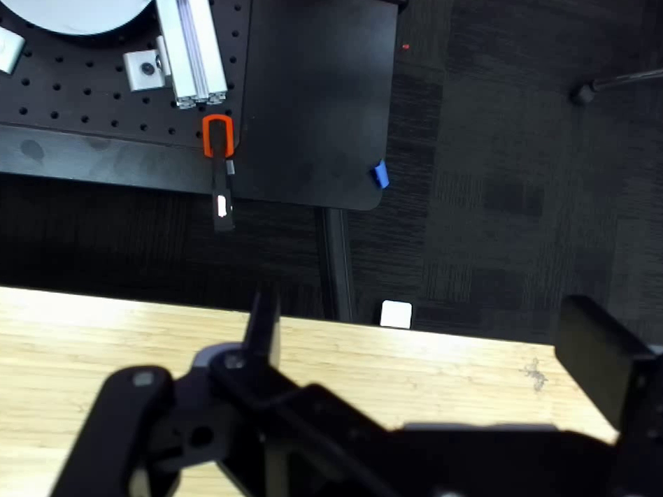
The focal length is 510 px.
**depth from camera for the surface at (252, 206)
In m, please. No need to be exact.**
1.23

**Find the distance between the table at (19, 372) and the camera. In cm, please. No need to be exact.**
47

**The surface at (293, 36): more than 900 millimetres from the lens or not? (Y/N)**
N

